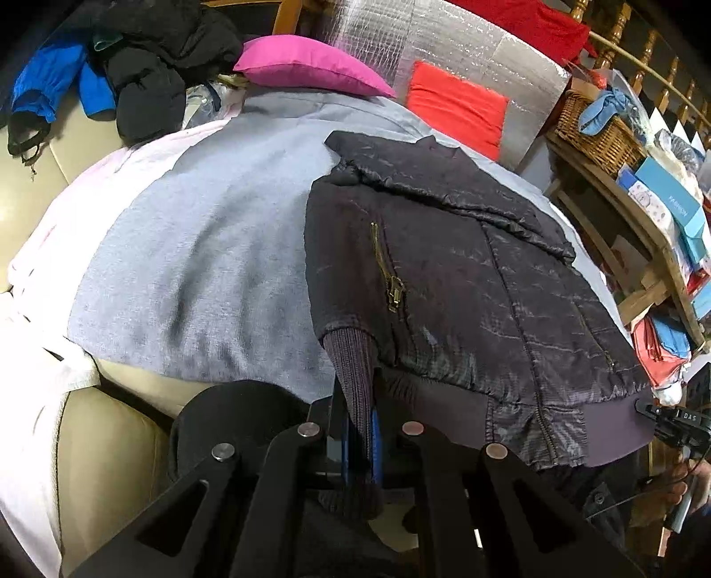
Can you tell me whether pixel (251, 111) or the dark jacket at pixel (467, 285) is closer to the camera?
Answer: The dark jacket at pixel (467, 285) is nearer the lens.
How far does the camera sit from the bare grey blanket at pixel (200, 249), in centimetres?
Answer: Roughly 23.8 centimetres.
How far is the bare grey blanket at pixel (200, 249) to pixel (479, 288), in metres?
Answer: That's roughly 0.273 metres.
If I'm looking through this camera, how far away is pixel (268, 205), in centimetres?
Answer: I'd say 29.3 centimetres.
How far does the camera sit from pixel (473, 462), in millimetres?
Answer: It's about 68 millimetres away.
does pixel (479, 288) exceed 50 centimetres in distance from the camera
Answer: no
